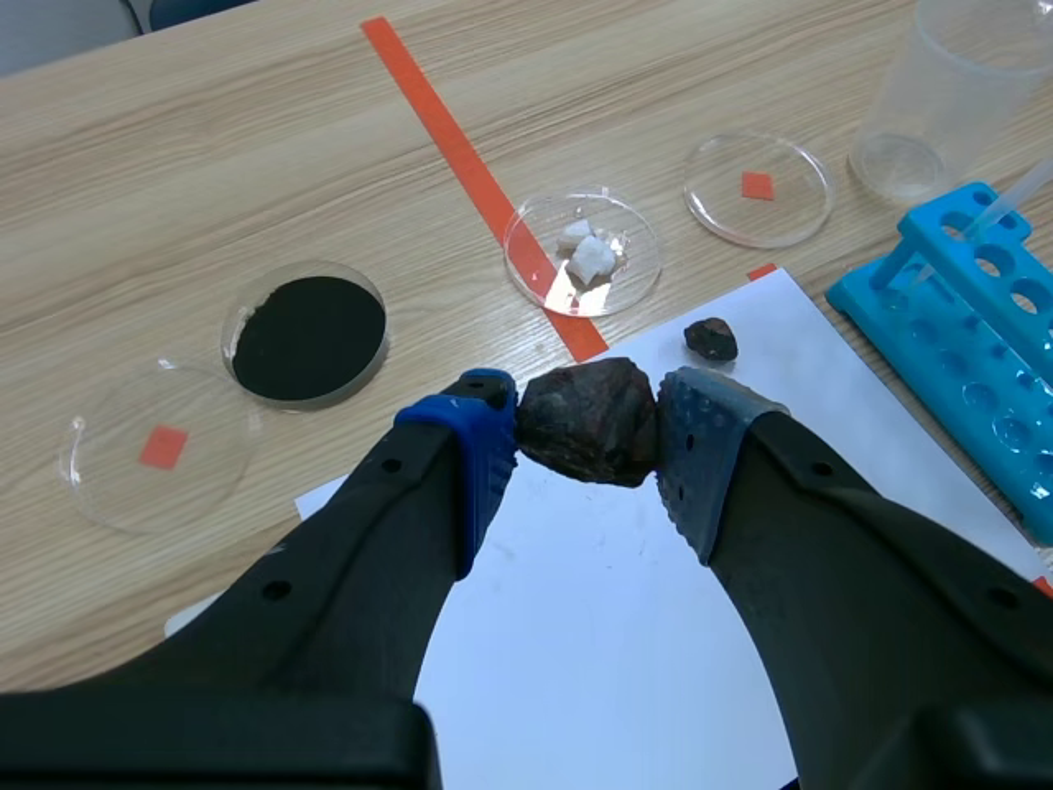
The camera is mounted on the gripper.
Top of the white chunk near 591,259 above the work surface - 0.016 m
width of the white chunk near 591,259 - 0.023 m
